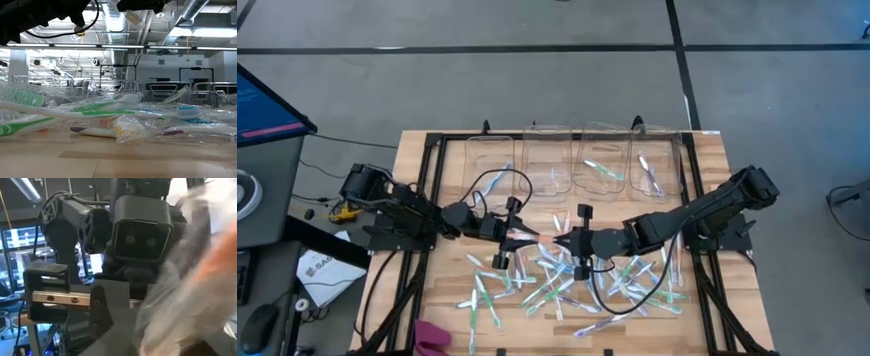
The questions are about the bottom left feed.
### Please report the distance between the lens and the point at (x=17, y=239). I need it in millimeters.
4248 millimeters

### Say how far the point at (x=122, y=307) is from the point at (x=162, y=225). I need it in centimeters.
7.3 centimeters

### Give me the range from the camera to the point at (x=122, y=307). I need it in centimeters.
18.9 centimeters

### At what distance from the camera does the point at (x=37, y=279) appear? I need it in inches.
8.1 inches

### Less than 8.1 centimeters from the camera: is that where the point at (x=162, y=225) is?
no

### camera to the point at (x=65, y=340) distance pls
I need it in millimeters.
565 millimeters

